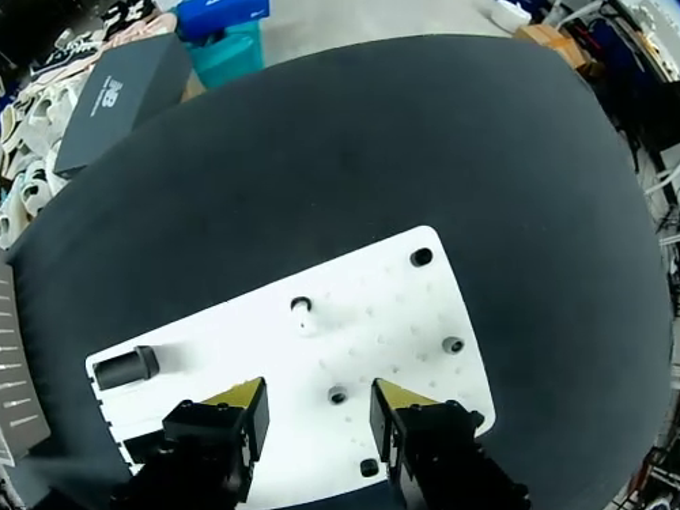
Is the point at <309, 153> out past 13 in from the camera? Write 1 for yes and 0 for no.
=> 0
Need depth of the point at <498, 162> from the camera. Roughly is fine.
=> 8 in
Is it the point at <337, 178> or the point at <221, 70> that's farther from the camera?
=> The point at <221, 70>
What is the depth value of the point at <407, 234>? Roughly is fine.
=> 7 in
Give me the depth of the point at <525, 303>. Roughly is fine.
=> 7 in
